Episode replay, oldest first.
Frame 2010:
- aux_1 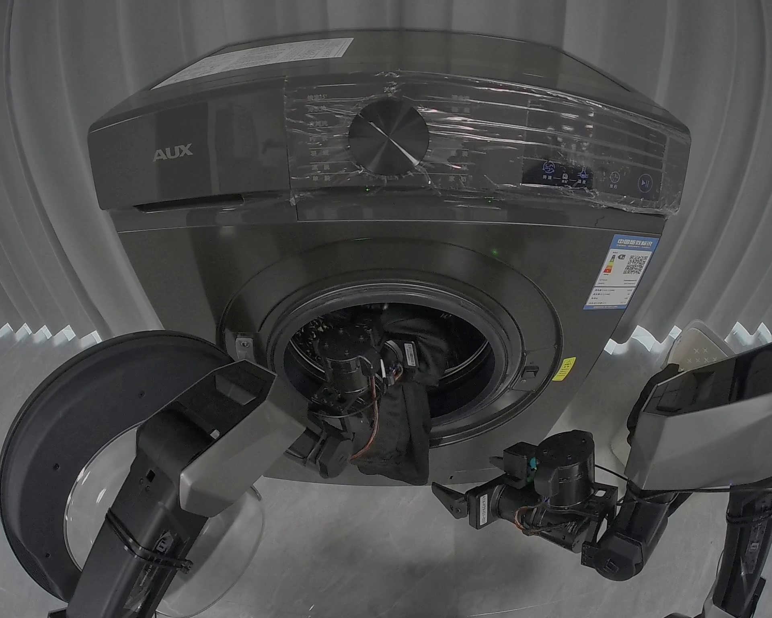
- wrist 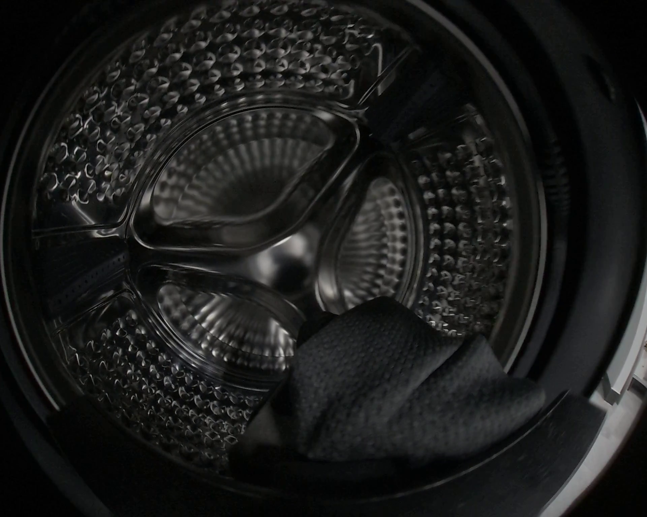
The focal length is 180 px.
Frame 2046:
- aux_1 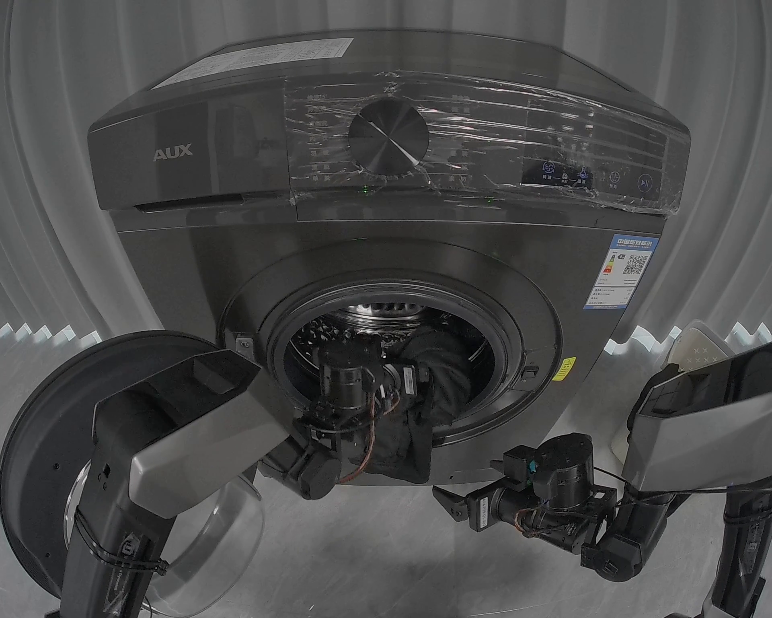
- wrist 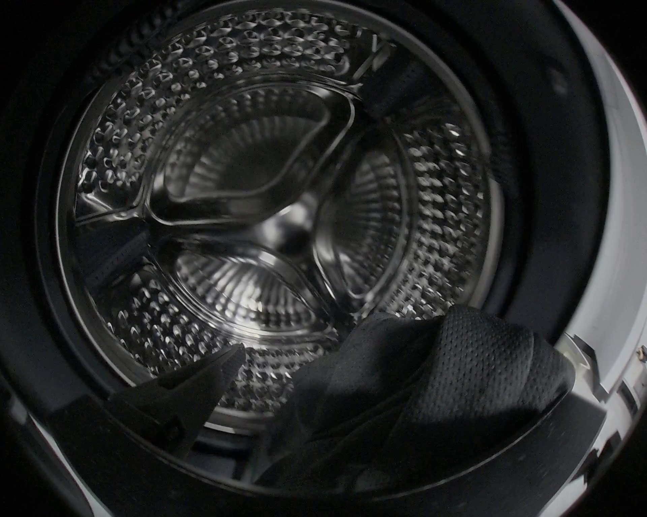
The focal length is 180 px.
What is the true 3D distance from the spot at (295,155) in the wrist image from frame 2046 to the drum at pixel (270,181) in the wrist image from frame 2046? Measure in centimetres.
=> Roughly 5.6cm in a straight line.
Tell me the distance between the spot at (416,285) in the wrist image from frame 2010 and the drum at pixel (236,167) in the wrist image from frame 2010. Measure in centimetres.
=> The distance is about 37.0cm.
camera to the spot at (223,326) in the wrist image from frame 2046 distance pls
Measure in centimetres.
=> It's 32.1cm away.
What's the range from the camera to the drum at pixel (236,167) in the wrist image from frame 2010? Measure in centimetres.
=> 21.9cm or so.
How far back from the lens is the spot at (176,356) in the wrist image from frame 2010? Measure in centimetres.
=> Depth: 21.2cm.
